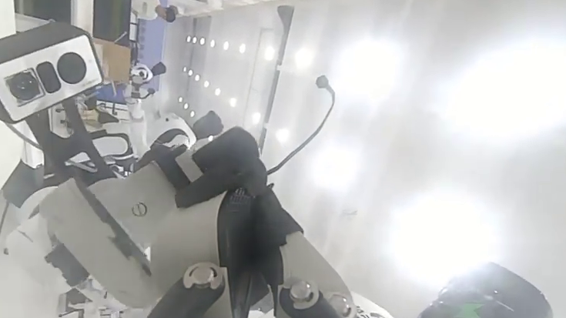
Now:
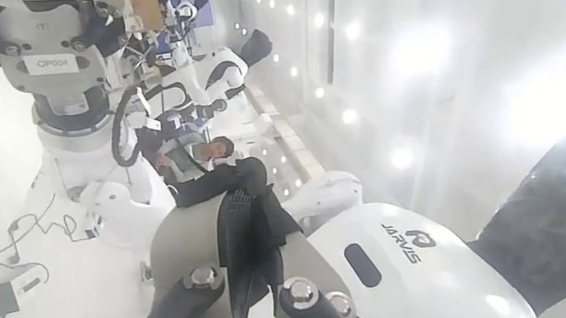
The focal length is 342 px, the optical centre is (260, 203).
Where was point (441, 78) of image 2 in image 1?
[347, 194]
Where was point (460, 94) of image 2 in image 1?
[360, 210]
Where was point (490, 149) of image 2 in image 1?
[377, 262]
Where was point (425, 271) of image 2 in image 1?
out of view
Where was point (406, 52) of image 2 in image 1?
[323, 165]
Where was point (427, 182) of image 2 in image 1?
hidden
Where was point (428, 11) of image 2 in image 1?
[344, 139]
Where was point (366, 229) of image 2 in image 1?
hidden
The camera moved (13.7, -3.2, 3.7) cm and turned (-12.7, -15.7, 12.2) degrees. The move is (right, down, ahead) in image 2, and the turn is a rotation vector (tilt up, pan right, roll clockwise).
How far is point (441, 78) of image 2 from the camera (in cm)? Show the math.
In image 1: (347, 194)
Lens distortion: small
With the camera's turn undone = (347, 194) rotated by (12.7, 15.7, -12.2) degrees = (449, 78)
Shift in x = 449 - 441 = 8 px, too small to triangulate
Estimated depth ≈ 438.8 cm
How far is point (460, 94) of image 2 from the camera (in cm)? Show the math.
In image 1: (360, 210)
Lens distortion: small
With the camera's turn undone = (360, 210) rotated by (12.7, 15.7, -12.2) degrees = (468, 93)
Shift in x = 468 - 460 = 8 px, too small to triangulate
Estimated depth ≈ 423.1 cm
